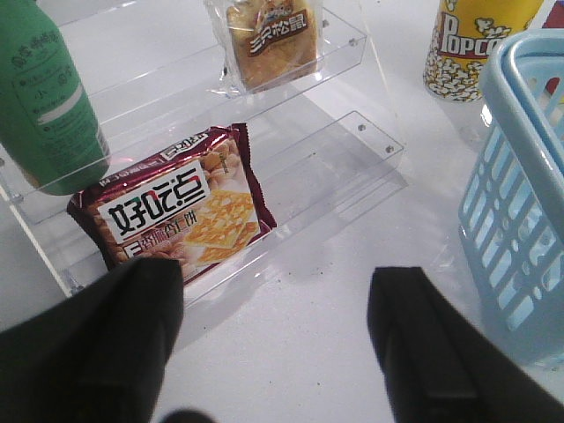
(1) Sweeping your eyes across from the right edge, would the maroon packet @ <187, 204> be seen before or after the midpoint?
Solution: After.
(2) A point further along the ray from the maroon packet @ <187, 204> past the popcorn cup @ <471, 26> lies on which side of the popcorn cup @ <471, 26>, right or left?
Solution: Right.
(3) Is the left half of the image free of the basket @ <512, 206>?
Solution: Yes.
